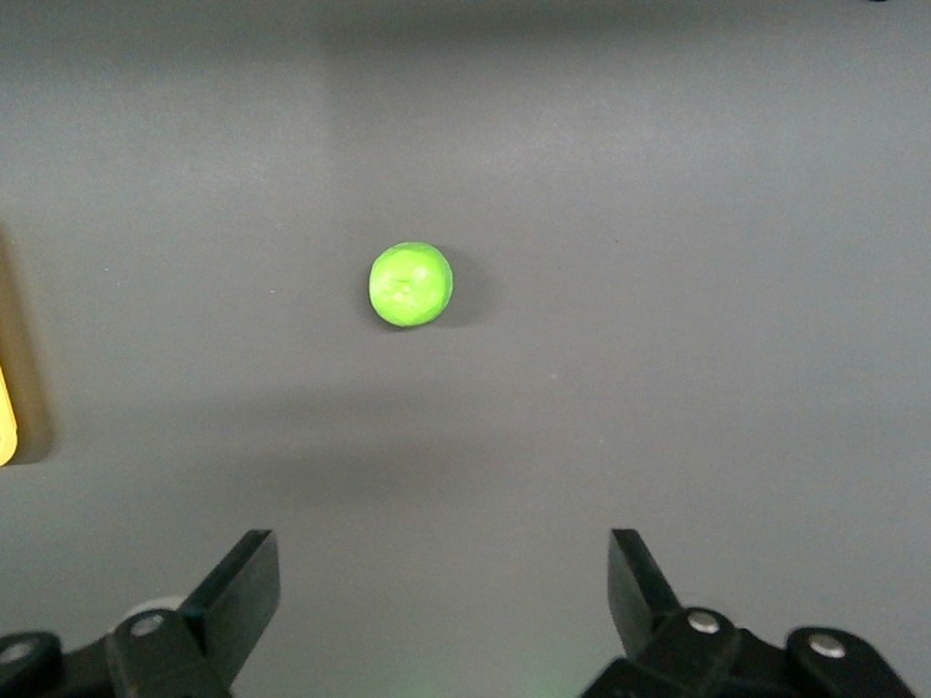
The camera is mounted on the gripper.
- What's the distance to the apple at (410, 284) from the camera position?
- 48.1 cm
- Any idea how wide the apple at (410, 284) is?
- 7.5 cm
